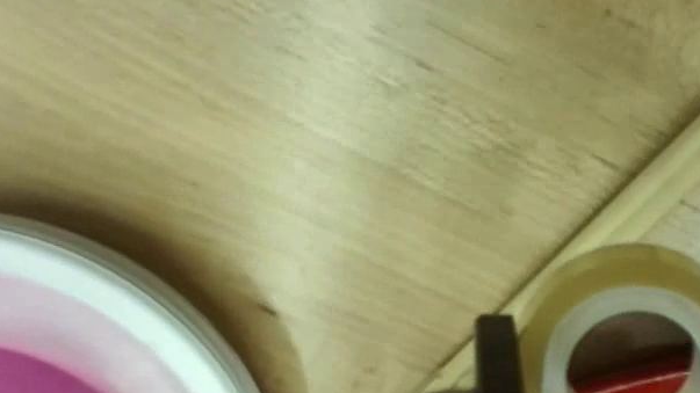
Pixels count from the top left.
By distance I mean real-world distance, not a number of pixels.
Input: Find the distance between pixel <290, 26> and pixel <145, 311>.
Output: About 82 mm.
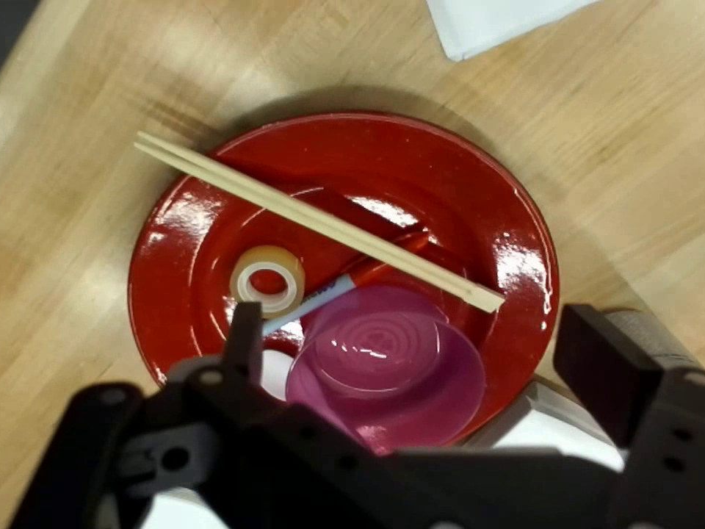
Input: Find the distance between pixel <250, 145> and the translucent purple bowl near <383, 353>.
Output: About 168 mm.
